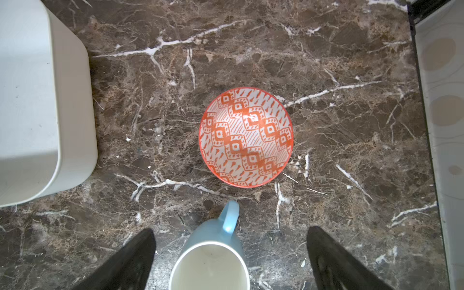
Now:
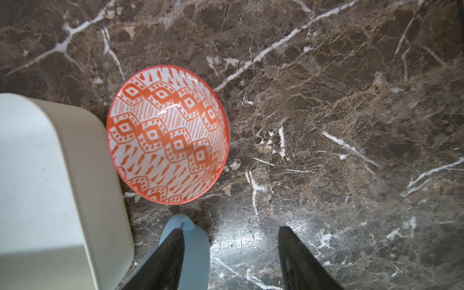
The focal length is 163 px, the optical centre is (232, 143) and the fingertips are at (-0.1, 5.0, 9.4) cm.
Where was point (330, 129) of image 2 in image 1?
[342, 164]
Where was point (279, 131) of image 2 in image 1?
[305, 157]
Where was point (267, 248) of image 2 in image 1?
[281, 255]
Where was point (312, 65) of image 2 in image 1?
[333, 116]
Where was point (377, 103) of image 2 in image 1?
[374, 153]
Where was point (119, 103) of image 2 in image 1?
[215, 104]
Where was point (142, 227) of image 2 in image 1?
[173, 215]
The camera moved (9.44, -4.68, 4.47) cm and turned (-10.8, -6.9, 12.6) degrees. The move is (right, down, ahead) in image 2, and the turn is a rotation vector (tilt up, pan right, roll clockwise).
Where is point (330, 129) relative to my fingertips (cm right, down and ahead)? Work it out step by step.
In image 1: (342, 164)
Lens distortion: small
Corrected for the turn = (342, 164) rotated by (10.8, 6.9, -12.6) degrees = (373, 104)
Parallax in x = 373 - 330 = 43 px
Pixels from centre = 373 - 232 = 141 px
Depth = (focal length · move right - pixels from centre · move ahead) / parallax = (163 · 9.44 - 141 · 4.47) / 43 = (1538.72 - 630.27) / 43 = 908.45 / 43 = 21.1 cm
Right of the camera ≈ 12.8 cm
Down from the camera ≈ -1.7 cm
Offset = (right, down, depth) - fingertips = (12.8, -1.7, 21.1) - (-0.1, 5.0, 9.4) = (12.9, -6.7, 11.7) cm
Between the fingers? no
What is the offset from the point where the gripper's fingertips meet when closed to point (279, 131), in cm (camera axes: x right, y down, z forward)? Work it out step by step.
In image 1: (305, 157)
Lens distortion: small
Corrected for the turn = (305, 157) rotated by (10.8, 6.9, -12.6) degrees = (329, 106)
Parallax in x = 329 - 279 = 50 px
Pixels from centre = 329 - 232 = 97 px
Depth = (focal length · move right - pixels from centre · move ahead) / parallax = (163 · 9.44 - 97 · 4.47) / 50 = (1538.72 - 433.59) / 50 = 1105.13 / 50 = 22.1 cm
Right of the camera = (x - centre x) · depth / focal length = (279 - 232) · 22.1 / 163 = 6.4 cm
Down from the camera = (y - centre y) · depth / focal length = (131 - 143) · 22.1 / 163 = -1.6 cm
Offset = (right, down, depth) - fingertips = (6.4, -1.6, 22.1) - (-0.1, 5.0, 9.4) = (6.5, -6.6, 12.7) cm
Between the fingers? no
